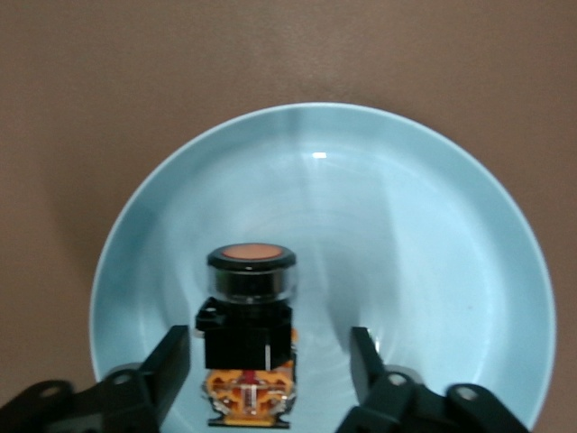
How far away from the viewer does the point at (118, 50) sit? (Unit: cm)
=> 14.9 cm
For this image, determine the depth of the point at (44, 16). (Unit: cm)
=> 14.9 cm
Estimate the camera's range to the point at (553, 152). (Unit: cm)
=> 14.8 cm
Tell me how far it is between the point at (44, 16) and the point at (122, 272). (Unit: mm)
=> 115 mm
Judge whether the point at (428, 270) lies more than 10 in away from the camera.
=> No
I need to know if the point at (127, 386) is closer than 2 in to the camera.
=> No
